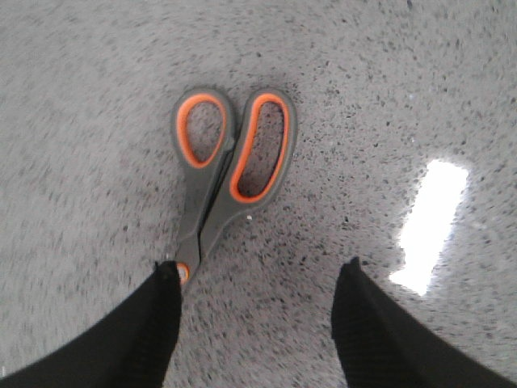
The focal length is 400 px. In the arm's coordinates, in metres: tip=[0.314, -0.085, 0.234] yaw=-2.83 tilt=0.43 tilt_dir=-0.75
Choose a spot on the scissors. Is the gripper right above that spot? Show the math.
Scissors: at (214, 198)
Where the gripper would land: (296, 237)
Error right in the image ~ -0.050 m
Error up in the image ~ 0.021 m
Image right, in the arm's axes = (cos(yaw), sin(yaw)) = (cos(-2.83), sin(-2.83)) = (-0.952, -0.307)
Image up, in the arm's axes = (-sin(yaw), cos(yaw)) = (0.307, -0.952)
Move = error right * image right + error up * image up = -0.050 * (-0.952, -0.307) + 0.021 * (0.307, -0.952) = (0.054, -0.005) m
Target = tip + move = (0.314, -0.085) + (0.054, -0.005) = (0.368, -0.090) m
Length of the move = sqrt(0.054**2 + (-0.005)**2) = 0.054 m
Lined up (within 0.02 m)? 0.054 >= 0.02, so no
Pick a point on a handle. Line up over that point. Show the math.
Handle: at (230, 204)
Where the gripper would land: (296, 237)
Error right in the image ~ -0.038 m
Error up in the image ~ 0.019 m
Image right, in the arm's axes = (cos(yaw), sin(yaw)) = (cos(-2.83), sin(-2.83)) = (-0.952, -0.307)
Image up, in the arm's axes = (-sin(yaw), cos(yaw)) = (0.307, -0.952)
Move = error right * image right + error up * image up = -0.038 * (-0.952, -0.307) + 0.019 * (0.307, -0.952) = (0.042, -0.006) m
Target = tip + move = (0.314, -0.085) + (0.042, -0.006) = (0.356, -0.091) m
Length of the move = sqrt(0.042**2 + (-0.006)**2) = 0.042 m
Lined up already (within 0.02 m)? 0.042 >= 0.02, so no
